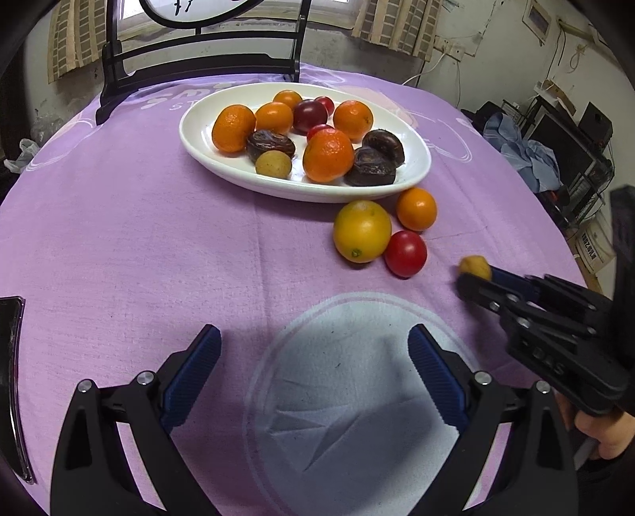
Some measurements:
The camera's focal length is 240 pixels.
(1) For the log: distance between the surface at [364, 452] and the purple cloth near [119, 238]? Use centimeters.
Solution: ~21.0 cm
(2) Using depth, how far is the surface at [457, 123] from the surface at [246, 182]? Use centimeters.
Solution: ~48.2 cm
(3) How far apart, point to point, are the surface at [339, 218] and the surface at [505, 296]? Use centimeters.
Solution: ~11.8 cm
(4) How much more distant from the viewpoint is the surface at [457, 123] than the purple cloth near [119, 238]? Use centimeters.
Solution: ~25.0 cm
